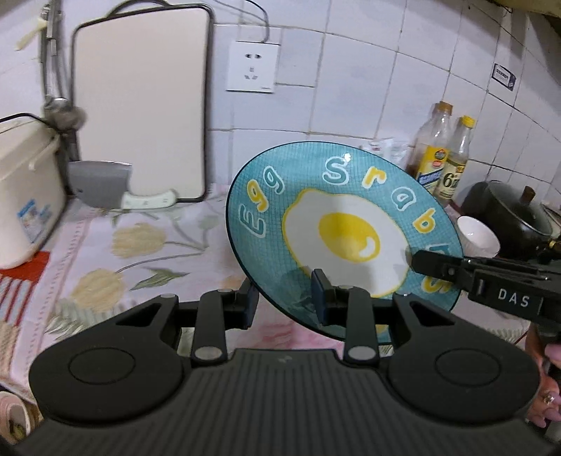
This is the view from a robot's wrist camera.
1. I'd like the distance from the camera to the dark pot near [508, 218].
18.1 in
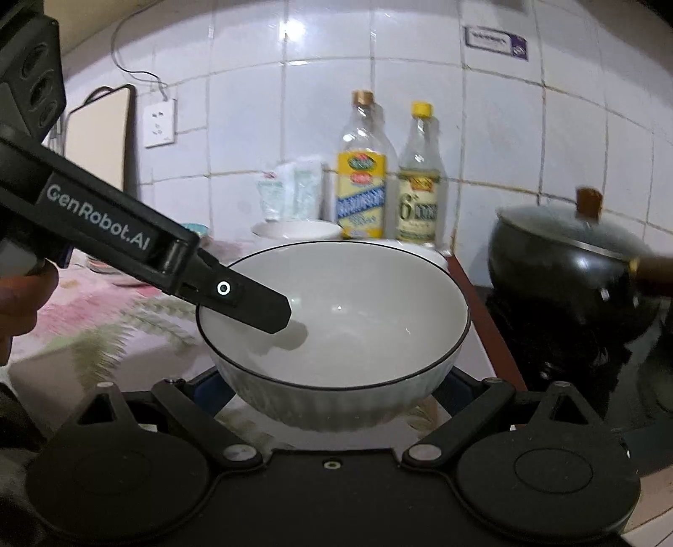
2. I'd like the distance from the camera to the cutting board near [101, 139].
19.7 in
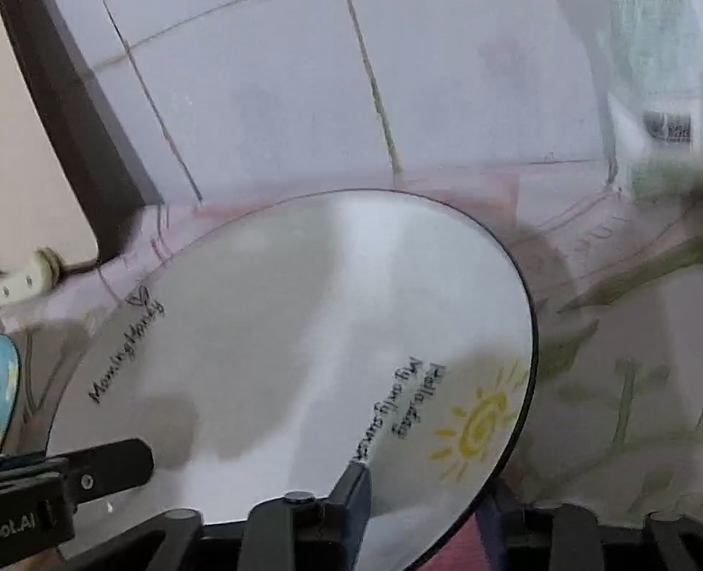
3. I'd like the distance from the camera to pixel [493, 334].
6.4 in
